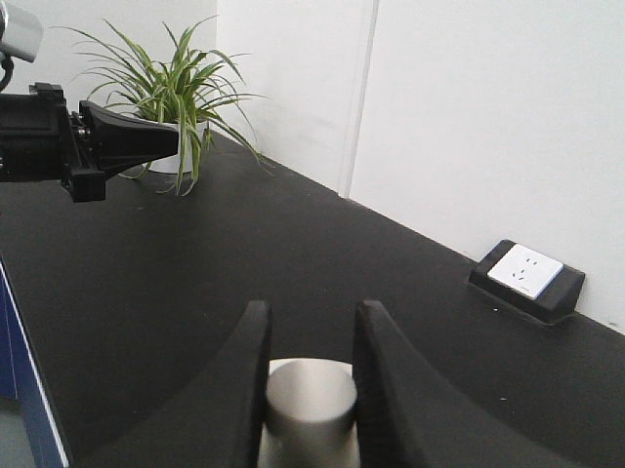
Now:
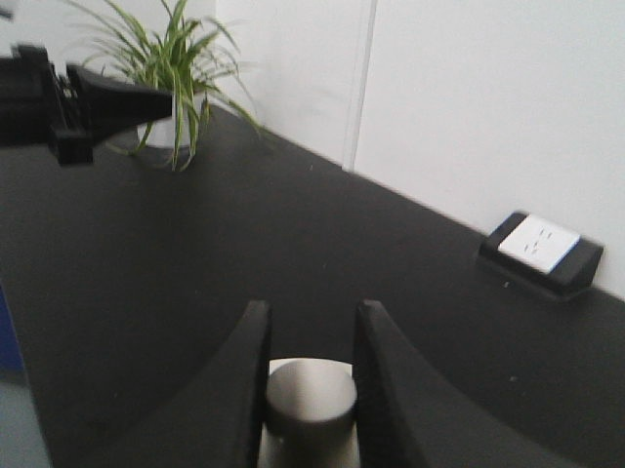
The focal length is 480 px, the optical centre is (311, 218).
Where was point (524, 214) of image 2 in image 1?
[511, 244]
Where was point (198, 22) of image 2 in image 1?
[203, 54]
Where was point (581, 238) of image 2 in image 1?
[564, 267]
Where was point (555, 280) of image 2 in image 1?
[540, 305]
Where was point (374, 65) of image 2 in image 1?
[370, 99]
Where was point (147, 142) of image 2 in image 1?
[152, 167]
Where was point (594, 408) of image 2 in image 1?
[576, 426]
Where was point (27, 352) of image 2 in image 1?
[45, 369]
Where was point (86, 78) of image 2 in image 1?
moved
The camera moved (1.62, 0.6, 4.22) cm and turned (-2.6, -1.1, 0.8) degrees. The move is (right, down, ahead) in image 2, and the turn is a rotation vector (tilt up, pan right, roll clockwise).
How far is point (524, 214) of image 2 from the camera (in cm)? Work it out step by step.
Match in image 1: (511, 244)
Lens distortion: small
With the camera's turn undone = (511, 244) rotated by (2.6, 1.1, -0.8) degrees = (522, 219)
Shift in y = 219 - 214 = 5 px, too small to triangulate
Estimated depth ≈ 80.9 cm
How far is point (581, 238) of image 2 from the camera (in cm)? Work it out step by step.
Match in image 1: (564, 267)
Lens distortion: small
With the camera's turn undone = (564, 267) rotated by (2.6, 1.1, -0.8) degrees = (576, 242)
Shift in x = 576 - 581 = -5 px, too small to triangulate
Estimated depth ≈ 74.1 cm
